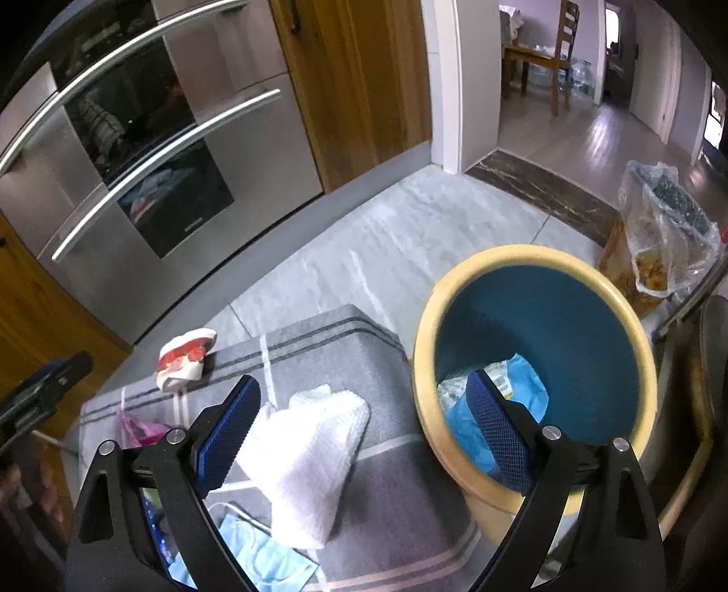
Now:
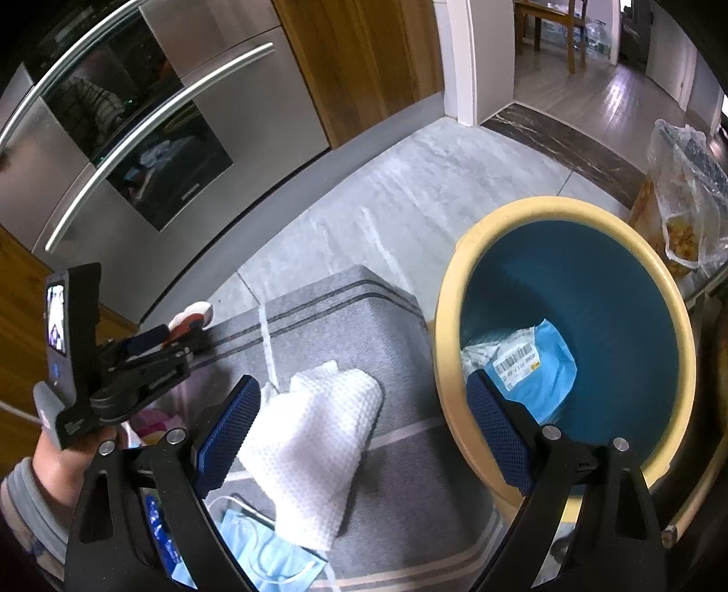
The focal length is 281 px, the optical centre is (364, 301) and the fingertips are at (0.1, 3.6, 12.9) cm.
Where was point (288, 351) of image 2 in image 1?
[287, 375]
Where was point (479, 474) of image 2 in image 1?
[460, 481]
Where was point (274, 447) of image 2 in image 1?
[273, 454]
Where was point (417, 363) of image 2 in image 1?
[399, 388]
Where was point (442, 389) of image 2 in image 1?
[422, 409]
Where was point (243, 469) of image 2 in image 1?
[242, 478]
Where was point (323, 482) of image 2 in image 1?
[318, 483]
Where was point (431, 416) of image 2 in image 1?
[411, 433]
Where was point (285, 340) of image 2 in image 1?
[284, 366]
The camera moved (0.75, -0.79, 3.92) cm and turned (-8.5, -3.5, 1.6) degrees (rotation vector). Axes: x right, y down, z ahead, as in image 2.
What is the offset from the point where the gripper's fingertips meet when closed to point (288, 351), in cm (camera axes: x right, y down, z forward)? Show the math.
Match in image 1: (287, 375)
Lens distortion: too large to triangulate
Depth by eye ≈ 23.0 cm
Right of the camera ≈ -6.4 cm
Down from the camera ≈ 4.3 cm
Offset = (right, down, depth) - fingertips = (-6.4, 4.3, 23.0) - (0.1, 3.6, 12.9) = (-6.5, 0.7, 10.1) cm
Is that point where the fingertips would close? no
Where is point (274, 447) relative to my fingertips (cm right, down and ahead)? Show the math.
Match in image 1: (273, 454)
Lens distortion: too large to triangulate
Depth by eye ≈ 15.6 cm
Right of the camera ≈ -5.8 cm
Down from the camera ≈ 9.4 cm
Offset = (right, down, depth) - fingertips = (-5.8, 9.4, 15.6) - (0.1, 3.6, 12.9) = (-5.9, 5.8, 2.7) cm
Is that point where the fingertips would close? no
